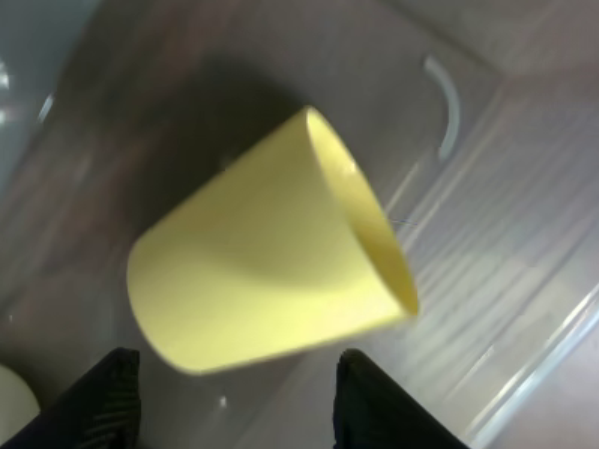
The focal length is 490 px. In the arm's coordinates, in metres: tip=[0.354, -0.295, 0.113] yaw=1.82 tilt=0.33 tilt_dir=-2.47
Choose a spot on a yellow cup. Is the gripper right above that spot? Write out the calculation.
Yellow cup: pixel (270, 275)
Where the gripper would land: (248, 291)
Gap right in the image: about 0.007 m
Gap up in the image: about 0.006 m
Image right, in the arm's axes = (cos(yaw), sin(yaw)) = (cos(1.82), sin(1.82)) = (-0.247, 0.969)
Image up, in the arm's axes = (-sin(yaw), cos(yaw)) = (-0.969, -0.247)
Move = gap right * image right + gap up * image up = 0.007 * (-0.247, 0.969) + 0.006 * (-0.969, -0.247) = (-0.008, 0.005) m
New position = tip + move = (0.354, -0.295) + (-0.008, 0.005) = (0.346, -0.290) m
Distance to move = sqrt((-0.008)^2 + 0.005^2) = 0.009 m
Lined up (within 0.02 m)? 0.009 < 0.02, so yes
